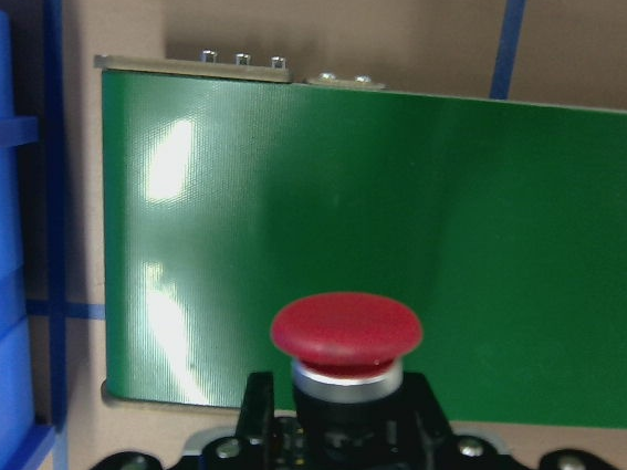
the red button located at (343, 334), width about 43 millimetres
